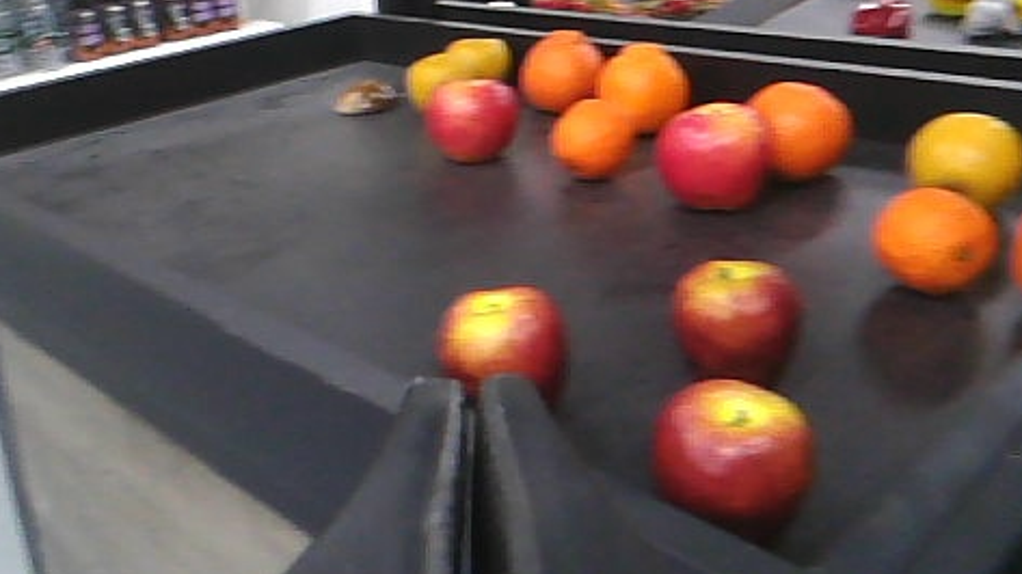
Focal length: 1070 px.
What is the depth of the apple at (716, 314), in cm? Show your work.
Physical span ≈ 7.1 cm
Endpoints: (672, 306), (797, 330)
Apparent span = √((797 - 672)² + (330 - 306)²) = 127 px
Depth = focal length · physical span / apparent span = 1070 · 7.1 / 127 = 59.8 cm
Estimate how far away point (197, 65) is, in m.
1.444
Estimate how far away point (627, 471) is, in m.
0.581
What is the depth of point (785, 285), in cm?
61.9
